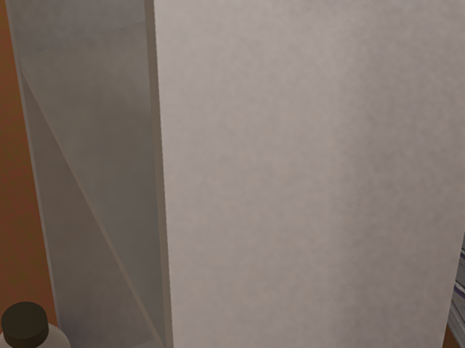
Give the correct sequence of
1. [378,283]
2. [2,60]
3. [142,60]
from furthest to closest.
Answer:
[2,60]
[142,60]
[378,283]

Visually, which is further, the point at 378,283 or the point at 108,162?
the point at 108,162

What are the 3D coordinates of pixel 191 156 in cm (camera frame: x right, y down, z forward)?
(-1.6, -0.7, 55.0)

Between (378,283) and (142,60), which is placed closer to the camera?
(378,283)

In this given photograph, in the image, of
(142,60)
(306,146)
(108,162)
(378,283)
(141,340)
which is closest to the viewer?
(306,146)

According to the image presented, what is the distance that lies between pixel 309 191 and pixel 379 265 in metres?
0.084

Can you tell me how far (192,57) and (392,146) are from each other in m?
0.127

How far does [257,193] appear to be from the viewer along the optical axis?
585 millimetres

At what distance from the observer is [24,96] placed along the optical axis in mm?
816

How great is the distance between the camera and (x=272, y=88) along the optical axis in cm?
54.2

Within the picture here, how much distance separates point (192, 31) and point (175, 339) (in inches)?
7.29

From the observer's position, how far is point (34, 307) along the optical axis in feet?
3.028

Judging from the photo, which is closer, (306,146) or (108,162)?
(306,146)

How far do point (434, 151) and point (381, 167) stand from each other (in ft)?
0.087

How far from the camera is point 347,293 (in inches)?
26.41

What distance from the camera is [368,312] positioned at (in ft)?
2.269

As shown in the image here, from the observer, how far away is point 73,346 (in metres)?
1.013

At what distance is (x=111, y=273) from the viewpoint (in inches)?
38.21

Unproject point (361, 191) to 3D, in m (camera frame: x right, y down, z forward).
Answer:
(0.057, 0.007, 0.616)

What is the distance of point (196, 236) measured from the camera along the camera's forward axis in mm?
588

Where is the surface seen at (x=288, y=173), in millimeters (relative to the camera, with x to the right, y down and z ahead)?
(23, 0, 585)

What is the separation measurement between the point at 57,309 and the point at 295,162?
43.3cm

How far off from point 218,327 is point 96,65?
0.208 metres
